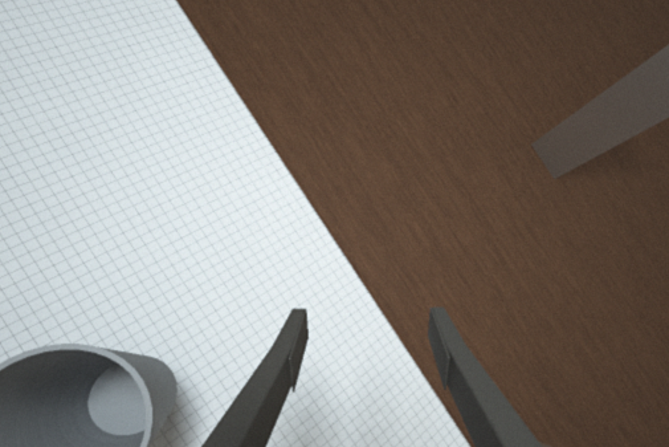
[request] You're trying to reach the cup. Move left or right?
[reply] left
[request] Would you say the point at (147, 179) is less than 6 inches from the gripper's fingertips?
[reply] no
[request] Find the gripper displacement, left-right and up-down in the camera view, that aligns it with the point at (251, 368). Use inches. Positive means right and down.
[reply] -4.1, +4.7
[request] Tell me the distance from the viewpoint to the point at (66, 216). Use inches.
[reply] 10.8
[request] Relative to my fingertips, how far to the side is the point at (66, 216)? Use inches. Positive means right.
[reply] -9.8
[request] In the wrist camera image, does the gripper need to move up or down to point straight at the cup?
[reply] down
